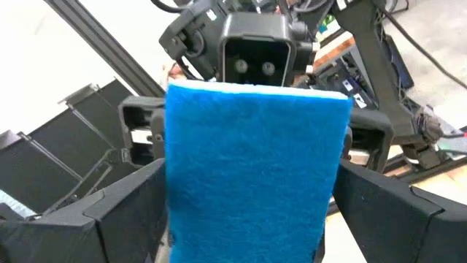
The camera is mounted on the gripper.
Operator: The blue sponge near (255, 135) closer than 7 cm to the fingertips? Answer yes or no.
Robot: yes
